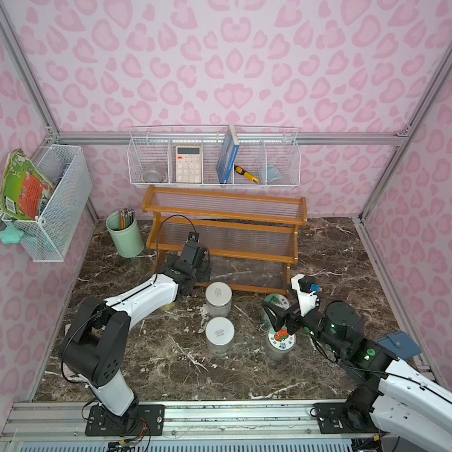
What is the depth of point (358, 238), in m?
1.16
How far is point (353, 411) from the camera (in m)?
0.65
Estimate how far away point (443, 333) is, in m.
0.86
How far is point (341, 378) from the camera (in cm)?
81.6
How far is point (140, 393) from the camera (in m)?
0.80
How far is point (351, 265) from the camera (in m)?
1.07
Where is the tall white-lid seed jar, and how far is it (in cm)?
(219, 294), 88.1 cm
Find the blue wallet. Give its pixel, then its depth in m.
(398, 342), 0.857 m
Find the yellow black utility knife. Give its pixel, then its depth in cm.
(238, 169), 100.0 cm
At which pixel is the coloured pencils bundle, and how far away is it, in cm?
(126, 215), 100.9 cm
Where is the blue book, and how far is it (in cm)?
(228, 155), 88.8 cm
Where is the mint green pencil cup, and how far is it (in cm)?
(129, 243), 104.8 cm
